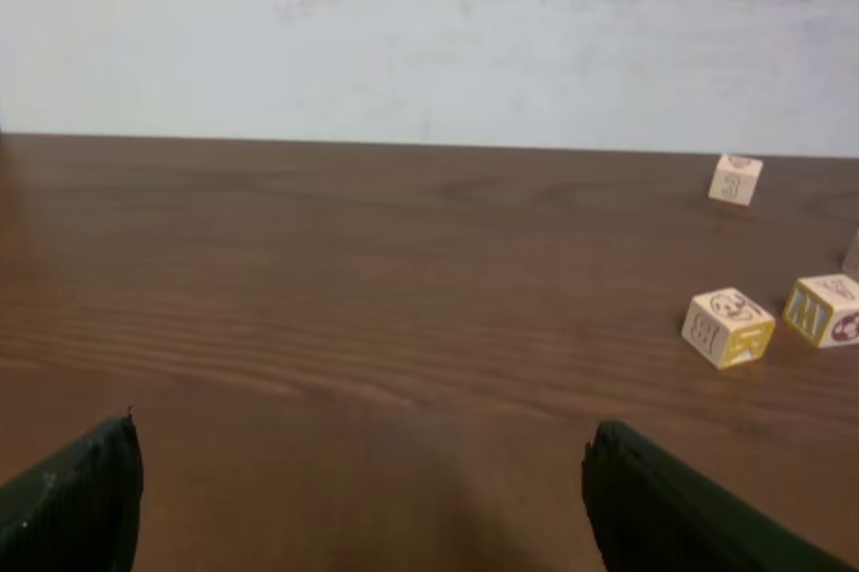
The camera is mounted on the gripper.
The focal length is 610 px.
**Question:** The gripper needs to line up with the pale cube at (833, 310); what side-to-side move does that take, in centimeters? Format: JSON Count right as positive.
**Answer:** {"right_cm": 25.9}

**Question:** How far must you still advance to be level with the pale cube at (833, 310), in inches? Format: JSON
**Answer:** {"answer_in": 8.2}

